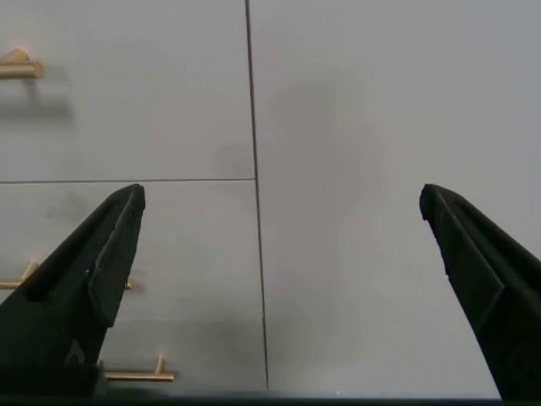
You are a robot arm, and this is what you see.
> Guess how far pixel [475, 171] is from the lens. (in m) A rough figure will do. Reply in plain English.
The distance from the camera to pixel [475, 171] is 0.32 metres.
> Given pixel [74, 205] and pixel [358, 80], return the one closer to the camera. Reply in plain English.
Comparing pixel [74, 205] and pixel [358, 80], the smaller distance from the camera belongs to pixel [358, 80].
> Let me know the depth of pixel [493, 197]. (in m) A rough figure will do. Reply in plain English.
From where the picture was taken, pixel [493, 197] is about 0.34 metres away.
